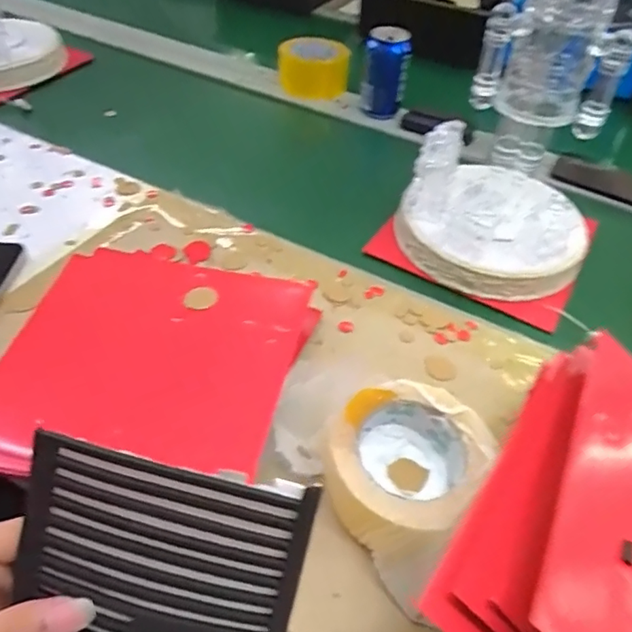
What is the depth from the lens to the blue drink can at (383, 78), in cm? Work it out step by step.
Edges: (391, 25), (381, 119)
True size across the line of sight ≈ 14.0 cm
Size in pixels = √((391 − 381)² + (119 − 25)²) = 95 px
Focal length ≈ 530 px
Distance = focal length × true size ÷ size in pixels = 530 × 14.0 ÷ 95 = 78.1 cm
